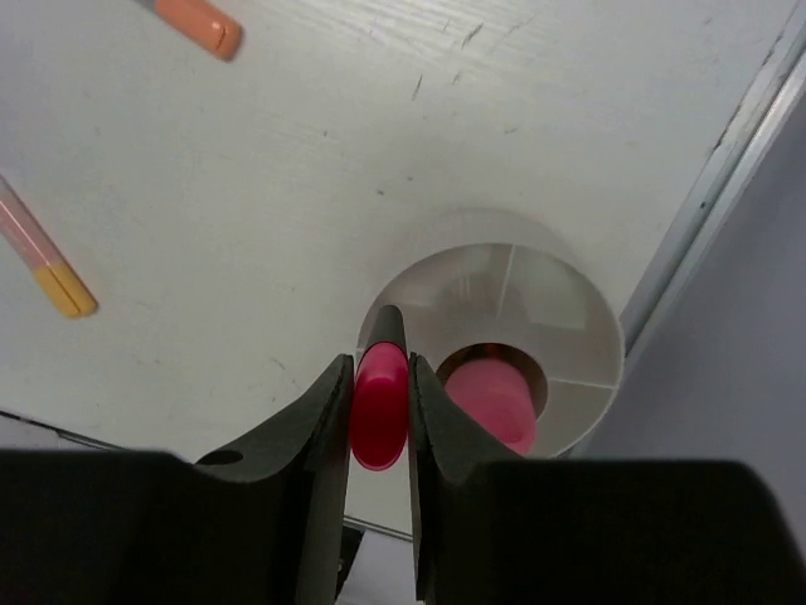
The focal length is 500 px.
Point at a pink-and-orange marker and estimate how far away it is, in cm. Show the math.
Pixel: (54, 276)
Endpoints: (25, 260), (50, 241)
Size in the image = √((50 - 25)² + (260 - 241)²) = 31 px
Physical size ≈ 2.2 cm
Depth = focal length × physical size / size in the image = 500 × 2.2 / 31 = 35.5 cm
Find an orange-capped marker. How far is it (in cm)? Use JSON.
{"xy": [214, 30], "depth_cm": 28.6}
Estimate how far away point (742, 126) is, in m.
0.304
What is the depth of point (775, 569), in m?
0.030
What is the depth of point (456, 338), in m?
0.253
